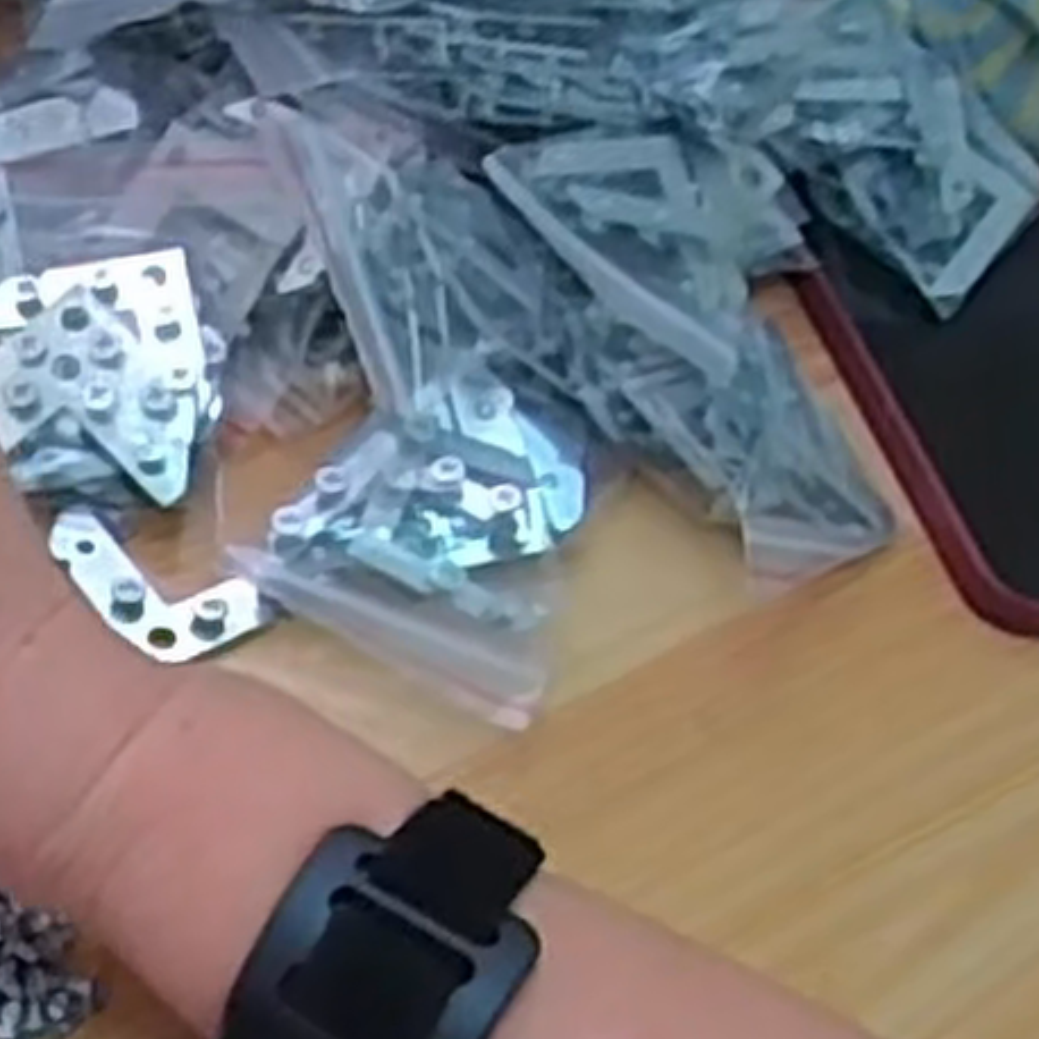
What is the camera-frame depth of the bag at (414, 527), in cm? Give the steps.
Edge pixels: (246, 552), (538, 706)
Real size across the view ≈ 6.9 cm
Size in the image = sqrt((538 - 246)^2 + (706 - 552)^2) = 330 px
Focal length ≈ 1790 px
Distance = focal length * real size / size in the image = 1790 * 6.9 / 330 = 37.4 cm
